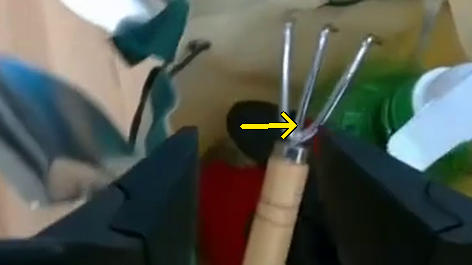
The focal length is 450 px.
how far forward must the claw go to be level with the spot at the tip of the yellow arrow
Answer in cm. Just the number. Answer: 5.9
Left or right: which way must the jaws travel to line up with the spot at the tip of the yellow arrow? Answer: right
